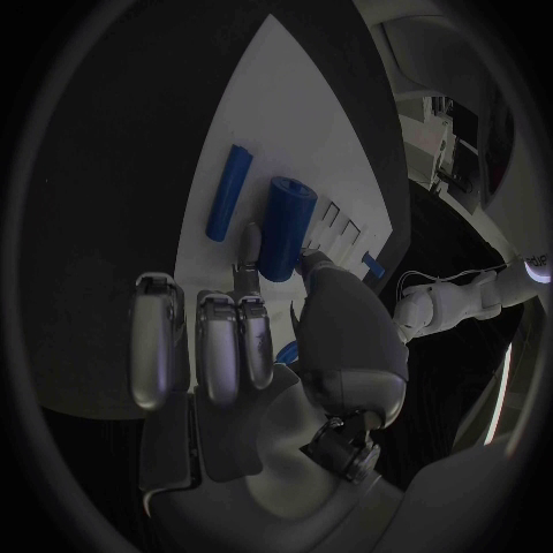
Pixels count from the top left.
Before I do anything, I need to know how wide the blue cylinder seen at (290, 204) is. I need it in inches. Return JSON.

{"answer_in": 1.1}

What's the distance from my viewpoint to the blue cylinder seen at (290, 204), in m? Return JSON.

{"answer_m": 0.090}

